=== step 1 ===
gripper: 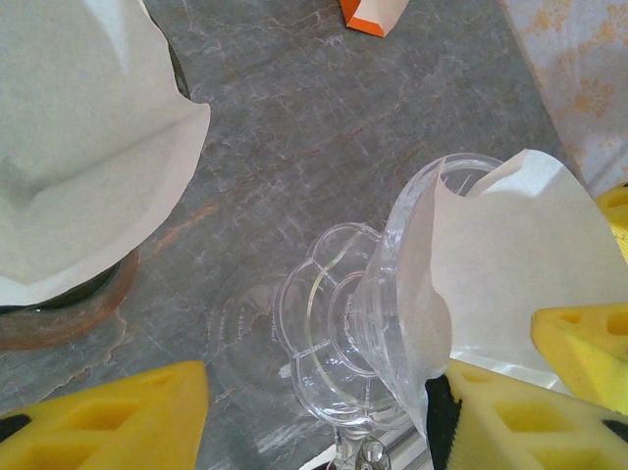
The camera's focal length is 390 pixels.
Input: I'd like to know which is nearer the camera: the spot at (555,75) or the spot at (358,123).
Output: the spot at (358,123)
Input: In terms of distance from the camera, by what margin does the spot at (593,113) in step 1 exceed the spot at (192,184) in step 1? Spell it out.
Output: twenty-nine centimetres
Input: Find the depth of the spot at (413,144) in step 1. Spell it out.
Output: forty centimetres
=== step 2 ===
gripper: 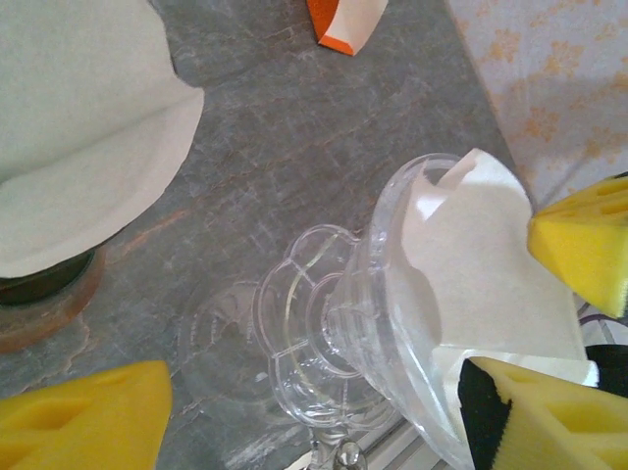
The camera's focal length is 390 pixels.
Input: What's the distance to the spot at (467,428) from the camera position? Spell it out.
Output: nine centimetres
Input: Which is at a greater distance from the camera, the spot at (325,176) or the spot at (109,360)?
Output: the spot at (325,176)
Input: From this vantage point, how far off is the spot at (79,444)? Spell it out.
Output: six centimetres
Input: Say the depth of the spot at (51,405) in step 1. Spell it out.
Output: seven centimetres
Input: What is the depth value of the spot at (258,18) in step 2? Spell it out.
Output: thirty-seven centimetres
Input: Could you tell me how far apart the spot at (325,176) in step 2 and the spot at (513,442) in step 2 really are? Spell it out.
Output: thirty-one centimetres
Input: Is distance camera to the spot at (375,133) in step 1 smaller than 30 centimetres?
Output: nope
